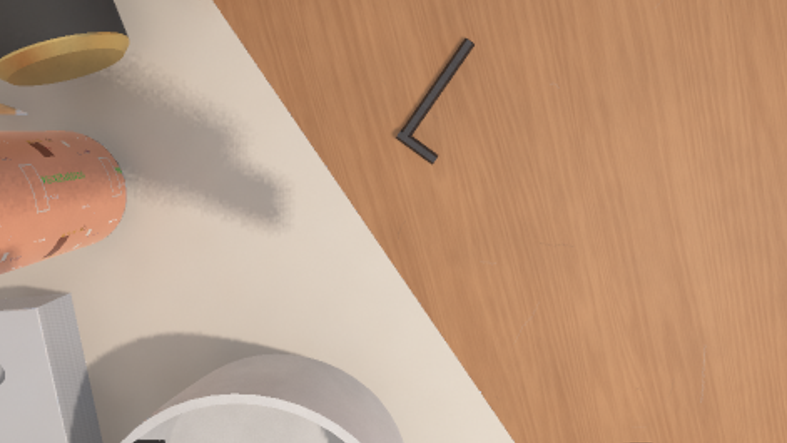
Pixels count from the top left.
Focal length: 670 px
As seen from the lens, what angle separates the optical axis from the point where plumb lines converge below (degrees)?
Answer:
10°
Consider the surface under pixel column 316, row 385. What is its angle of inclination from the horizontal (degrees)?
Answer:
86°
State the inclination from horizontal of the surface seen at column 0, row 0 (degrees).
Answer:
0°
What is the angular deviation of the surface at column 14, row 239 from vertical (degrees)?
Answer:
0°
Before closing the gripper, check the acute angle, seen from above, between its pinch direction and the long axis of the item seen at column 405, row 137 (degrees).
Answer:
54°
